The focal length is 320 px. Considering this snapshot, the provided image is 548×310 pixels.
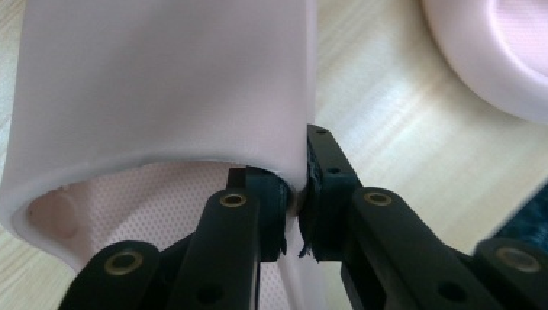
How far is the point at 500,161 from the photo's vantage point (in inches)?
7.11

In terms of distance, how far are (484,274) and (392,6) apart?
14.6cm

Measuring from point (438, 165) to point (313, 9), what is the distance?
0.356 feet

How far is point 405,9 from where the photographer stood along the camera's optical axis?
16.6cm

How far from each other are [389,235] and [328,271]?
0.121 meters

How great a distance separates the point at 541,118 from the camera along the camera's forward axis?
0.486ft

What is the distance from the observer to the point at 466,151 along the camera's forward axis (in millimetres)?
178

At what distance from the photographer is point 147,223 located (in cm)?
15.1

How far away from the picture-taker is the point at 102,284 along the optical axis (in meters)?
0.054

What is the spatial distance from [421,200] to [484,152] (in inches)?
1.77

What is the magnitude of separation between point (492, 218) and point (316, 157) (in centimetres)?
14.8

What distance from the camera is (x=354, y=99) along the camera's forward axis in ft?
0.553

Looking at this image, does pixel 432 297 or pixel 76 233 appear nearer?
pixel 432 297

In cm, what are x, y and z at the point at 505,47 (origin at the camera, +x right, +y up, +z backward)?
(9.7, 4.5, -13.4)

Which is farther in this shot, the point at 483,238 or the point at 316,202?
the point at 483,238

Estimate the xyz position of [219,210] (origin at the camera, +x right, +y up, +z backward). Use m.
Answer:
(-0.013, -0.014, -0.076)

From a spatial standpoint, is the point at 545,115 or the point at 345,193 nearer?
the point at 345,193

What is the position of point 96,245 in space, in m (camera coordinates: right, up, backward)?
(-0.085, -0.043, -0.146)

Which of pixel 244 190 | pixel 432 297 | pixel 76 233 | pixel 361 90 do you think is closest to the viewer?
pixel 432 297

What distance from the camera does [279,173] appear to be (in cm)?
9.0

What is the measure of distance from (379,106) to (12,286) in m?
0.217

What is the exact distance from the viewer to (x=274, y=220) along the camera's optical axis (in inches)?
3.51

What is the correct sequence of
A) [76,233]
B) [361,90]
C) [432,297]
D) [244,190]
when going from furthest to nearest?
[361,90]
[76,233]
[244,190]
[432,297]
